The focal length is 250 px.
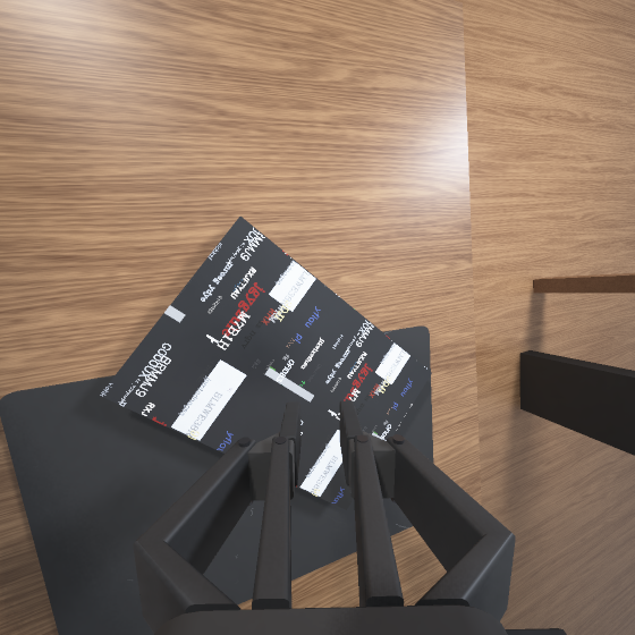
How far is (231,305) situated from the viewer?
6.78 inches

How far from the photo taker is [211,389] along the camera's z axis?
173mm

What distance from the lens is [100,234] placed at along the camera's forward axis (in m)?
0.160

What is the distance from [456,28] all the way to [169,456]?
0.435 m

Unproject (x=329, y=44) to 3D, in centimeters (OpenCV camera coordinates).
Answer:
(0.9, -21.1, 19.3)

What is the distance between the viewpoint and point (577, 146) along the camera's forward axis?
147.5cm

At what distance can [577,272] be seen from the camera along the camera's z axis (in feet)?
5.202

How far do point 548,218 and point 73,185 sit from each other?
6.711ft

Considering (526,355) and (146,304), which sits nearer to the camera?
(146,304)

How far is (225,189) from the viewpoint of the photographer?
180 mm

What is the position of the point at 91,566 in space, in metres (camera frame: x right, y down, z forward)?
(-0.158, 0.174, 0.174)

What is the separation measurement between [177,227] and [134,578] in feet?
0.846

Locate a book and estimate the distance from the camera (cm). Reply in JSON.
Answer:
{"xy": [265, 360], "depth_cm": 18.3}

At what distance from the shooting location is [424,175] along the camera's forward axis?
0.756ft

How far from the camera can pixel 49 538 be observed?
0.540ft

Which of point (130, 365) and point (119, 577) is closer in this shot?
point (130, 365)

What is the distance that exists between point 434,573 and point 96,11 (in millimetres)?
561

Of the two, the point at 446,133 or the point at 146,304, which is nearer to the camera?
the point at 146,304
